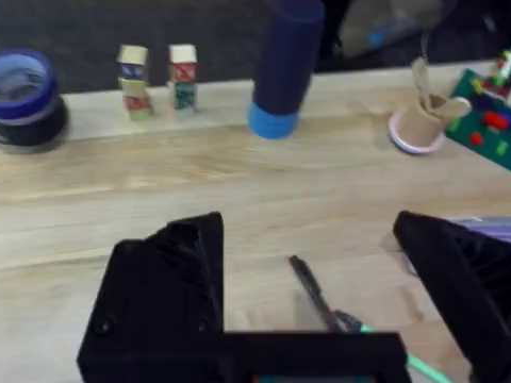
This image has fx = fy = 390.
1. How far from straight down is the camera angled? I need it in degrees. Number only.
29
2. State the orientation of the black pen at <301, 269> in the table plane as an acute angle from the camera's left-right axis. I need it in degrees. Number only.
61
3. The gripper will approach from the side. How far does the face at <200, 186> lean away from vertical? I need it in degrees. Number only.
90
